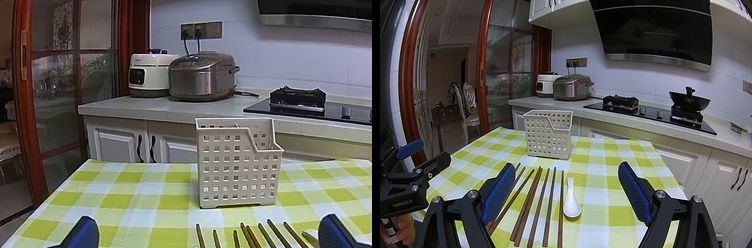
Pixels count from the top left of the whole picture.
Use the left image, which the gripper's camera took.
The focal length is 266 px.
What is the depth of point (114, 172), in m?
0.62
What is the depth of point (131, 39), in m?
1.54
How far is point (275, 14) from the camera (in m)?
1.12
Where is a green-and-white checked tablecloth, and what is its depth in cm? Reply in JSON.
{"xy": [133, 205], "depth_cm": 47.2}
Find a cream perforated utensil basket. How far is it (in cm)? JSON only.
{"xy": [238, 162], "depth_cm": 44.2}
